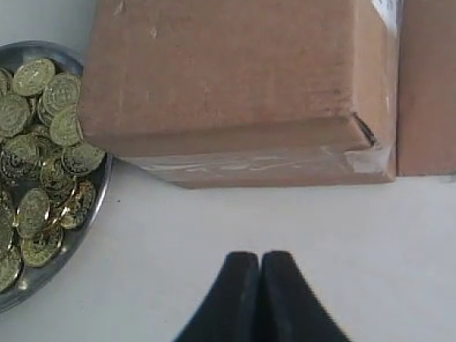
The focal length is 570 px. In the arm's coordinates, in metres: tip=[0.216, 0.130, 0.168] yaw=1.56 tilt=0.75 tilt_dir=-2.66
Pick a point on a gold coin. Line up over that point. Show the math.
Gold coin: at (31, 77)
Spot straight below the gripper: (402, 301)
Error right in the image ~ -0.263 m
Error up in the image ~ 0.157 m
Image right, in the arm's axes = (cos(yaw), sin(yaw)) = (cos(1.56), sin(1.56)) = (0.011, 1.000)
Image up, in the arm's axes = (-sin(yaw), cos(yaw)) = (-1.000, 0.011)
Move = error right * image right + error up * image up = -0.263 * (0.011, 1.000) + 0.157 * (-1.000, 0.011) = (-0.160, -0.261) m
New position = tip + move = (0.216, 0.130) + (-0.160, -0.261) = (0.056, -0.131) m
Distance to move = sqrt((-0.160)**2 + (-0.261)**2) = 0.306 m
Already lined up (within 0.02 m)? 0.306 >= 0.02, so no
